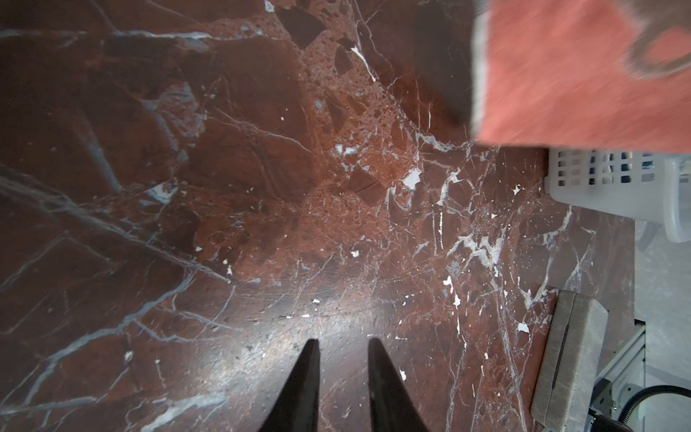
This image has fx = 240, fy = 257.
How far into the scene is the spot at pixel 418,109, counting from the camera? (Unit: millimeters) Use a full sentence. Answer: The depth of the spot at pixel 418,109 is 206 millimeters.
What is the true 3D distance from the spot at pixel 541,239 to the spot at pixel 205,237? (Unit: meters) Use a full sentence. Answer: The estimated distance from the spot at pixel 205,237 to the spot at pixel 541,239 is 0.372 meters.
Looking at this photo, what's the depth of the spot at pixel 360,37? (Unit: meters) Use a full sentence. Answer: Seen from the camera, the spot at pixel 360,37 lies at a depth of 0.177 meters.
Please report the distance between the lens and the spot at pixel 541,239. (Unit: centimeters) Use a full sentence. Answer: In this image, the depth of the spot at pixel 541,239 is roughly 30.8 centimeters.
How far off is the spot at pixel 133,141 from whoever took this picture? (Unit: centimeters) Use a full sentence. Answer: From the viewpoint of this photo, the spot at pixel 133,141 is 12.1 centimeters away.
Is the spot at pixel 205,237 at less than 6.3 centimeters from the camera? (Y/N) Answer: N
